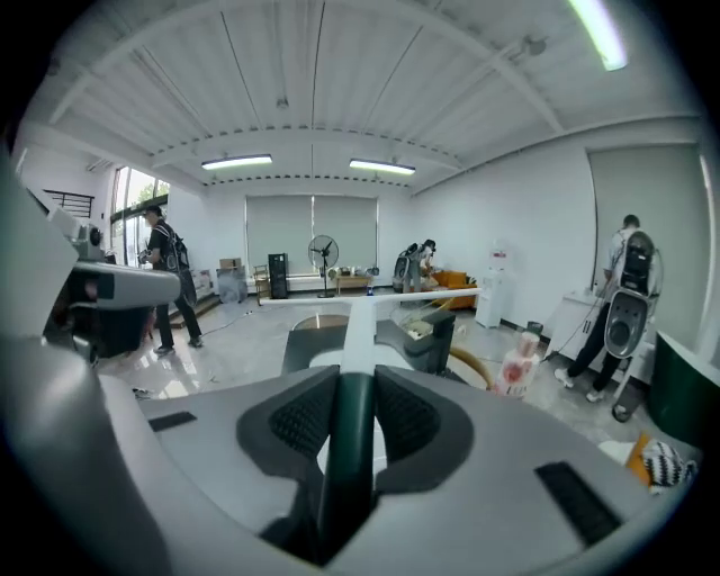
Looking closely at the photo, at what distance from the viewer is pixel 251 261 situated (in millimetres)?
3687

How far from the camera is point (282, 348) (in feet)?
5.77

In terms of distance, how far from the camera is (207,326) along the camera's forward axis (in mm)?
2038

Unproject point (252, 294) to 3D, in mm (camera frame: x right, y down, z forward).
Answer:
(-2691, 220, 3739)

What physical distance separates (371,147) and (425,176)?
6.279 feet

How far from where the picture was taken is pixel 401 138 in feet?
6.78

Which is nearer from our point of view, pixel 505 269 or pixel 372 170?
pixel 505 269

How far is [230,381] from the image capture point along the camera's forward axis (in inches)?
44.94

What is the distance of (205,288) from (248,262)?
3.943 feet

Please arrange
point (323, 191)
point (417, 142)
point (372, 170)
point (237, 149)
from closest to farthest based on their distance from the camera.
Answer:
1. point (237, 149)
2. point (417, 142)
3. point (372, 170)
4. point (323, 191)

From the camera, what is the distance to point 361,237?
433.3 centimetres

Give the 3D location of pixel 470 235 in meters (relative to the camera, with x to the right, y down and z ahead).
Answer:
(1.975, -0.903, 2.716)

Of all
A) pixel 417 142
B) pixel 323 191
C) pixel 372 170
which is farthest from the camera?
pixel 323 191

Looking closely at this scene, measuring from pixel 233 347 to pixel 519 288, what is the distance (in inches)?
152.28

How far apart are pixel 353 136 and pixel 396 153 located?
0.72m

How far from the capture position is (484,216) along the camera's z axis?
2.38 metres

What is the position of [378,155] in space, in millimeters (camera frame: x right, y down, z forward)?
(300, -2377, 2662)

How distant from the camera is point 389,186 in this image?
161.26 inches

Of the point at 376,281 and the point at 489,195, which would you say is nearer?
the point at 489,195

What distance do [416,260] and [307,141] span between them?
2522 mm

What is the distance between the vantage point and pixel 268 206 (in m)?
3.57

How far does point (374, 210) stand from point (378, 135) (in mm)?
2262

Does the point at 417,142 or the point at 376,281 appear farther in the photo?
the point at 376,281
